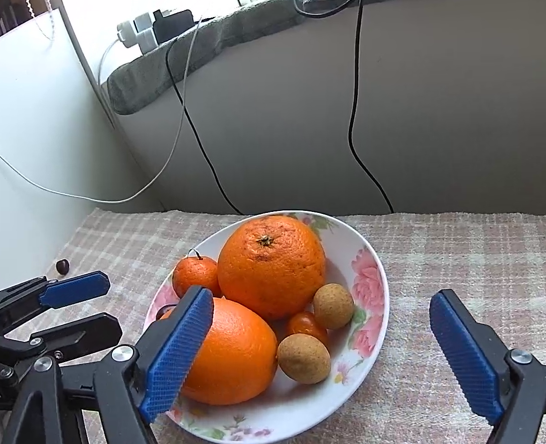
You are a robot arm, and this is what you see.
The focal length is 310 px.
farther-by the surface at column 187, row 96 vs the surface at column 314, row 437: 258 millimetres
point-to-point distance the surface at column 314, row 437–the surface at column 187, row 96: 422 millimetres
the surface at column 193, row 202 range from camera: 576 millimetres
range to the surface at column 96, row 383: 60 millimetres
camera-to-surface at column 362, row 267 distance: 190 millimetres
the surface at column 297, row 191 distance from viewpoint: 437 millimetres
